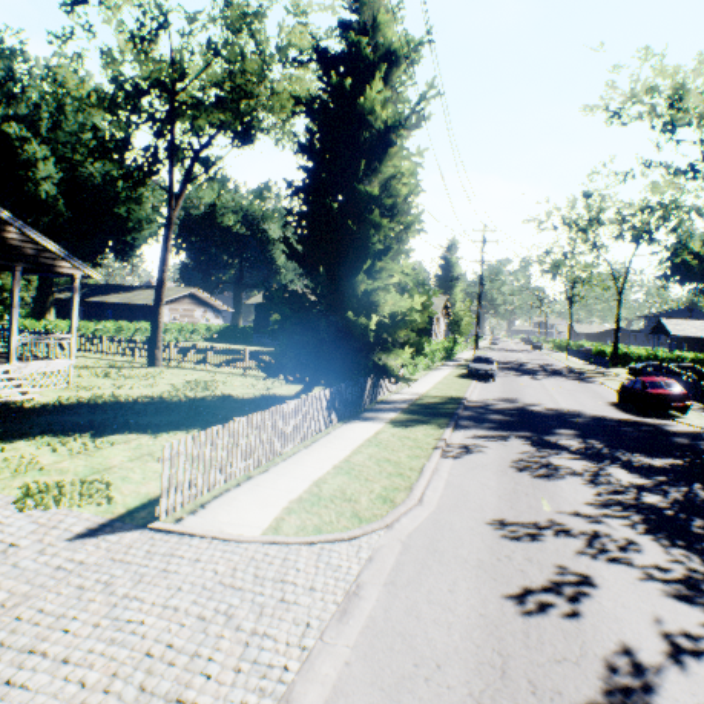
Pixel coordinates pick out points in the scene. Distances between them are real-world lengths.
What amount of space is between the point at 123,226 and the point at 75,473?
45562 millimetres

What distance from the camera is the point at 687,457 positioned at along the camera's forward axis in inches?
592

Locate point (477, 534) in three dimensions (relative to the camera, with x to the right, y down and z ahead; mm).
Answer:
(2098, 3033, 8362)

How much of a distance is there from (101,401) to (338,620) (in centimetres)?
1418

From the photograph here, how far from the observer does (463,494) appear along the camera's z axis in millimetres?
10370

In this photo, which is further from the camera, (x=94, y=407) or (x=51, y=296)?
(x=51, y=296)

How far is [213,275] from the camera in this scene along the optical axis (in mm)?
71469

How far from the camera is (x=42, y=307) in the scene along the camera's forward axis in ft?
166

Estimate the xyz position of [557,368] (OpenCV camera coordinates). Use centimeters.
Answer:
(2055, 160, 4941)

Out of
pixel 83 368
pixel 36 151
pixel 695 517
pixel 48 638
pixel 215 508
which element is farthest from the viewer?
pixel 36 151

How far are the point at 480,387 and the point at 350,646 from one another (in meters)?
25.4

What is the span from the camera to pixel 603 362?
54.2m

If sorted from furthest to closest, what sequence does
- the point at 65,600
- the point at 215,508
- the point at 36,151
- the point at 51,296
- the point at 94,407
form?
the point at 51,296, the point at 36,151, the point at 94,407, the point at 215,508, the point at 65,600

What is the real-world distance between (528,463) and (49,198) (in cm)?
4514

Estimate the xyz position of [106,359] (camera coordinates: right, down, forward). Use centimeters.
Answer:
(-1489, 42, 2969)

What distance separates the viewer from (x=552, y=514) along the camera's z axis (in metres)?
9.59

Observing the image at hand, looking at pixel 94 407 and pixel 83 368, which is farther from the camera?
pixel 83 368

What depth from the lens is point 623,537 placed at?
873 centimetres

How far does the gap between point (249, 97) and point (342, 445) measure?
21.0 meters

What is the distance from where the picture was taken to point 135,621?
5366 millimetres

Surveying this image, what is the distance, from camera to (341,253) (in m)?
17.8

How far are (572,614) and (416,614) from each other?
1986mm

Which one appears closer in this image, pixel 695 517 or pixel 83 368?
pixel 695 517
